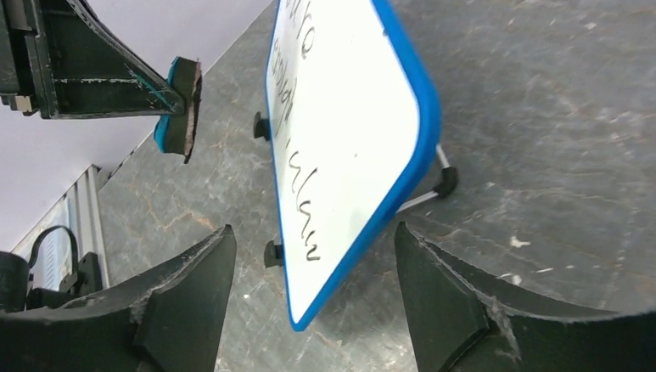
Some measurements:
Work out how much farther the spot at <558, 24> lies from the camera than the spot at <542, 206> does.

5.4 cm

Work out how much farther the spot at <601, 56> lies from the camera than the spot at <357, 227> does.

10.3 cm

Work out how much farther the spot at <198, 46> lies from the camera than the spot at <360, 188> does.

44.6 cm

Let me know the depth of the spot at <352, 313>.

27.2 cm

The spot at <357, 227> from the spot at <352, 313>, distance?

13.4 cm

